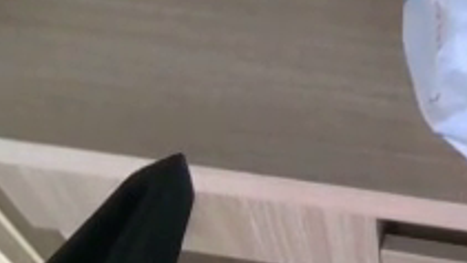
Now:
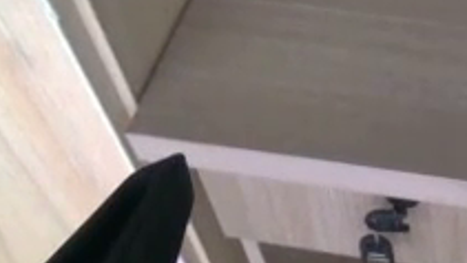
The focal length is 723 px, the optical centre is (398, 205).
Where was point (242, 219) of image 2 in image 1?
[40, 210]
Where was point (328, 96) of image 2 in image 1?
[87, 85]
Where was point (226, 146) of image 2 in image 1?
out of view
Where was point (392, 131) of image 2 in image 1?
[141, 119]
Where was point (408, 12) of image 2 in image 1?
[184, 2]
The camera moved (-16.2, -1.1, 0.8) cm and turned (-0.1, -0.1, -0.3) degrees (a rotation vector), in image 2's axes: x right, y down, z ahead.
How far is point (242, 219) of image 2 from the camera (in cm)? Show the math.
In image 1: (40, 210)
Lens distortion: small
Corrected for the turn = (40, 210) rotated by (0.1, 0.1, 0.3) degrees = (42, 207)
Parallax in x = 42 - 242 = -200 px
Pixels from centre = 42 - 398 = -356 px
Depth = (focal length × move right - pixels from centre × move ahead) / parallax = (723 × (-16.2) - (-356) × 0.8) / (-200) = (-11712.6 - (-284.8)) / (-200) = -11427.8 / (-200) = 57.1 cm
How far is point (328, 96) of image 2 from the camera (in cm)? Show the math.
In image 1: (87, 85)
Lens distortion: small
Corrected for the turn = (87, 85) rotated by (0.1, 0.1, 0.3) degrees = (89, 82)
Parallax in x = 89 - 328 = -239 px
Pixels from centre = 89 - 398 = -309 px
Depth = (focal length × move right - pixels from centre × move ahead) / parallax = (723 × (-16.2) - (-309) × 0.8) / (-239) = (-11712.6 - (-247.2)) / (-239) = -11465.4 / (-239) = 48.0 cm
